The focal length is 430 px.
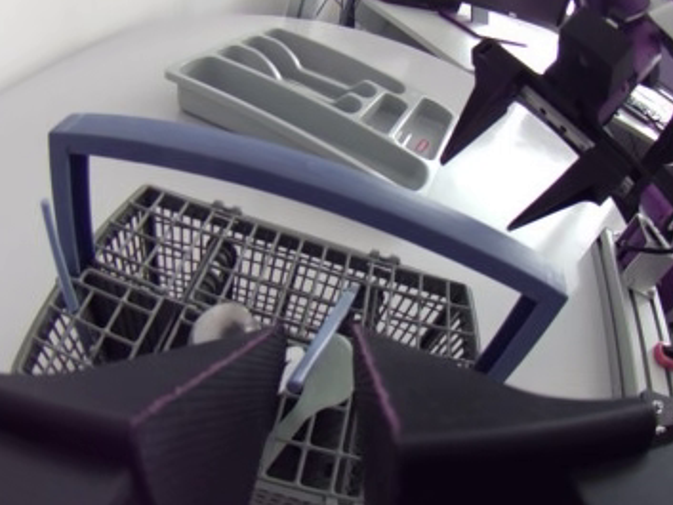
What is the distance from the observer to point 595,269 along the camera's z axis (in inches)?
20.42

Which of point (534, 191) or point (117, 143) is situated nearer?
point (117, 143)

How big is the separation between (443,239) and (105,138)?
4.83 inches

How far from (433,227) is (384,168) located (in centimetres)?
40.8

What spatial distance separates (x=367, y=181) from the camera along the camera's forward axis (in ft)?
0.455

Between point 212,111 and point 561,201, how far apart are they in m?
0.413

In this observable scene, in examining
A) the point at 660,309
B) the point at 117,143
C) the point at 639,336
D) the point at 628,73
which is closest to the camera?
the point at 117,143

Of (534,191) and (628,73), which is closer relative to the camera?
(628,73)

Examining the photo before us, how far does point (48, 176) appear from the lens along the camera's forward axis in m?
0.387

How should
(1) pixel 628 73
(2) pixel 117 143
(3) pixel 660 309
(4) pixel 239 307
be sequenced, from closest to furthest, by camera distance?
(2) pixel 117 143
(4) pixel 239 307
(1) pixel 628 73
(3) pixel 660 309

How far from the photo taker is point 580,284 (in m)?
0.490

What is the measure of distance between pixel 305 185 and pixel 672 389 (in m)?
0.464

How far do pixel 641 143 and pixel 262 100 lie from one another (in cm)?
137.1

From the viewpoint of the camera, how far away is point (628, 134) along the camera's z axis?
1235 mm

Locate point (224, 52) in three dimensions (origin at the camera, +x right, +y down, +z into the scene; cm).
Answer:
(-16.5, -28.7, 56.3)

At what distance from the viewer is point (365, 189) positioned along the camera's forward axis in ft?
0.448

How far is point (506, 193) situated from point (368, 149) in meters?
0.216

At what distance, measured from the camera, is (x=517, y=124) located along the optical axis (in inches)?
31.04

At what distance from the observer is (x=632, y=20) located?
0.223 m

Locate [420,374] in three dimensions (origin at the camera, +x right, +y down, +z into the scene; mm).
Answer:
(14, 20, 68)

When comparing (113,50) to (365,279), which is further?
(113,50)

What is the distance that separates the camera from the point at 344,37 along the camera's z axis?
0.880 meters

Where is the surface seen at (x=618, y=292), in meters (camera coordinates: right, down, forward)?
(0.339, 0.054, 0.442)
